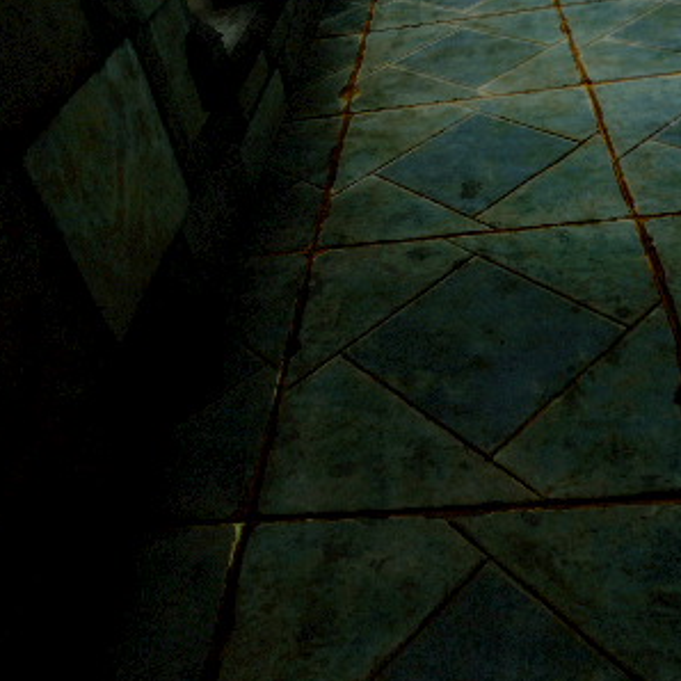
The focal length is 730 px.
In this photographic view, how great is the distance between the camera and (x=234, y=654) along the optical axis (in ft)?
3.91

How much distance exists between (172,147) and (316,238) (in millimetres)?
472

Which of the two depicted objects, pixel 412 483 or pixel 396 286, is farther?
pixel 396 286

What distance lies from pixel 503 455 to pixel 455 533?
187mm

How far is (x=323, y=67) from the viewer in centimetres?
306

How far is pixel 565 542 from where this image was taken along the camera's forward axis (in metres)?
1.20

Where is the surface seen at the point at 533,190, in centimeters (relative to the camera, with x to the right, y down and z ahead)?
(55, -43, 202)

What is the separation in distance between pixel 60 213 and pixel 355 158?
1250 millimetres

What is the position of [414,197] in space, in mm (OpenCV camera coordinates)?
(224, -422, 2122)

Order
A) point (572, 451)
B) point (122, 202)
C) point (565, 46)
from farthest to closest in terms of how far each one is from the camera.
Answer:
point (565, 46) > point (122, 202) > point (572, 451)

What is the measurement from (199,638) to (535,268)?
43.4 inches

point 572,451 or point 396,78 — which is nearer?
point 572,451

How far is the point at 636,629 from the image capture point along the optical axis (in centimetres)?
107

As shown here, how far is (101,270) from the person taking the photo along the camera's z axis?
1430 mm

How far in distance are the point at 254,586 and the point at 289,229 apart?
1125 millimetres

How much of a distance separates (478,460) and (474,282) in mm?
551

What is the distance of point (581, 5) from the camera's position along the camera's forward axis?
3.06 meters

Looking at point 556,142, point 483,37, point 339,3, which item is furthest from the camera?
point 339,3

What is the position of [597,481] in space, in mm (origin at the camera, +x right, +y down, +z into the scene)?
(460, 249, 1274)

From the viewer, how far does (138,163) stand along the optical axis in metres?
1.60

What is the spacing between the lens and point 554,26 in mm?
2933

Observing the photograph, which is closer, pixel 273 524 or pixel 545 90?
pixel 273 524

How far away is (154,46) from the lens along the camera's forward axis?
1708 mm
